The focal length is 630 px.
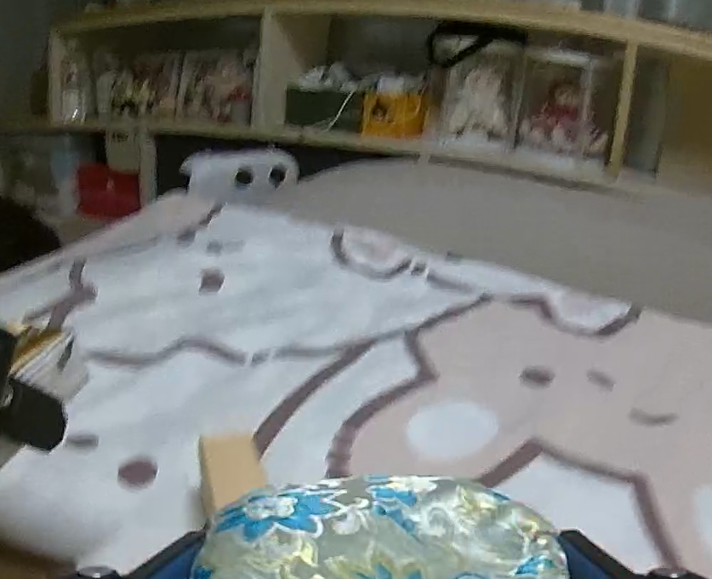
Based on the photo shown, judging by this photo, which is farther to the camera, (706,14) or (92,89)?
(92,89)

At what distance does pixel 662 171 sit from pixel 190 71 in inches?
43.34

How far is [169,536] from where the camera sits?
0.856ft

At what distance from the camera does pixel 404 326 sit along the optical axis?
0.482 m

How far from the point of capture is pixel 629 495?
1.014ft

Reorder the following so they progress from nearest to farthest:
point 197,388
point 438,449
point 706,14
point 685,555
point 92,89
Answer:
point 685,555 < point 438,449 < point 197,388 < point 706,14 < point 92,89

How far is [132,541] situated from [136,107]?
1461 mm

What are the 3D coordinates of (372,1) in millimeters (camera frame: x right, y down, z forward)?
(24, -538, 1092)

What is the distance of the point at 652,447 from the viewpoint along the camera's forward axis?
35.0 cm

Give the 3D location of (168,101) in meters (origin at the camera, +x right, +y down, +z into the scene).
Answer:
(-0.465, -0.476, 1.485)

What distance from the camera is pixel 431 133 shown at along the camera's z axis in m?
1.214

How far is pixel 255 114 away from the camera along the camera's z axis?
1.290m

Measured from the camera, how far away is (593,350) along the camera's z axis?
0.465m

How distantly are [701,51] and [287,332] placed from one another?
84.7cm

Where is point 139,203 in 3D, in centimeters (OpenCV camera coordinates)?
(-53.2, -22.2, 150.0)

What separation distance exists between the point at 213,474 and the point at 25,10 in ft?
8.456

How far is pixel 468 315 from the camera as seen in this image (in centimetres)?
50.6

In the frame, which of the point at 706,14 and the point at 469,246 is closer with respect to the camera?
the point at 469,246

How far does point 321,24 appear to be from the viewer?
1.355 meters

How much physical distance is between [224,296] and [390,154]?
775 mm

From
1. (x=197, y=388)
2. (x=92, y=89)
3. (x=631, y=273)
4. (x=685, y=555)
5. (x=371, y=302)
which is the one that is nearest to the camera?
(x=685, y=555)

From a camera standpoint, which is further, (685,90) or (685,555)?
(685,90)

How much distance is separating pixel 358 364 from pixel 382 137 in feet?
2.874
